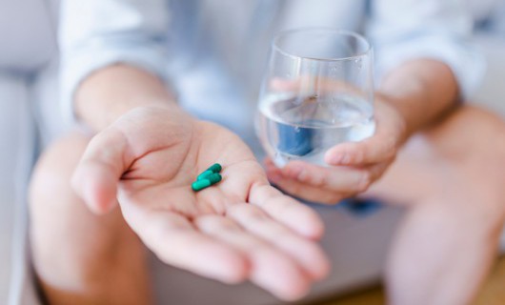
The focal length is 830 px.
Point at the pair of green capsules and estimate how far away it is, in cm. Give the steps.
Position in the image: (208, 177)
Edges: (192, 190), (222, 167)
Apparent span = √((222 − 192)² + (190 − 167)²) = 38 px
Actual span ≈ 2.3 cm
Distance = focal length × actual span ÷ apparent span = 830 × 2.3 ÷ 38 = 50.2 cm
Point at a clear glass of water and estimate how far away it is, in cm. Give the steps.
Position in the image: (315, 94)
Edges: (282, 166), (344, 30)
Apparent span = √((344 − 282)² + (166 − 30)²) = 149 px
Actual span ≈ 10.5 cm
Distance = focal length × actual span ÷ apparent span = 830 × 10.5 ÷ 149 = 58.5 cm
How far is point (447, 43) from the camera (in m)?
0.778
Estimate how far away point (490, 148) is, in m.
0.726
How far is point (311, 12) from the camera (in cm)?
78.1
